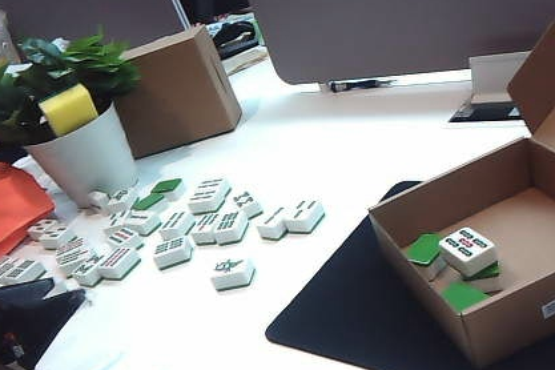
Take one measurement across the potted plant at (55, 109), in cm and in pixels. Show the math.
Physical size ≈ 22.2 cm
Opposite edges: (33, 154), (93, 35)
Size in pixels = √((93 − 33)² + (154 − 35)²) = 133 px
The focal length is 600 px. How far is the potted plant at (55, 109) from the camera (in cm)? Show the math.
Distance = focal length × physical size / size in pixels = 600 × 22.2 / 133 = 100.2 cm
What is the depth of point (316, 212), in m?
0.743
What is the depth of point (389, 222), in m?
0.625
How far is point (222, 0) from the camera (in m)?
1.549
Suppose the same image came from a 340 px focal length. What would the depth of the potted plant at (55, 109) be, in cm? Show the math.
Distance = focal length × physical size / size in pixels = 340 × 22.2 / 133 = 56.8 cm
